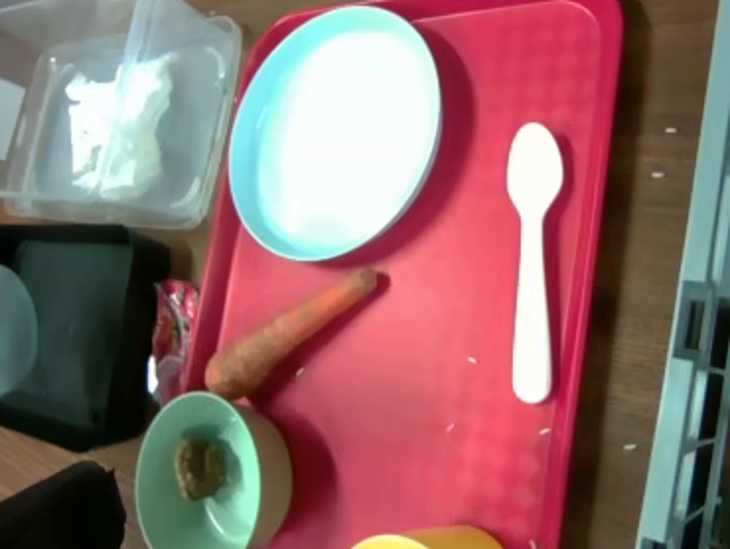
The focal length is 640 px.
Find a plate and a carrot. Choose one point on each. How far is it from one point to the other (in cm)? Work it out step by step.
Plate: pixel (336, 125), depth ≈ 46.6 cm
Carrot: pixel (239, 368), depth ≈ 43.2 cm
Difference in the image plane ≈ 18.2 cm
Depth difference = 46.6 - 43.2 = 3.4 cm
Straight-line distance = √(difference in the image plane² + depth difference²) = √(18.2² + 3.4²) = 18.5 cm
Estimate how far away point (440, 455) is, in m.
0.381
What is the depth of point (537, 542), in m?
0.341
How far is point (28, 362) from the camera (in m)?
0.498
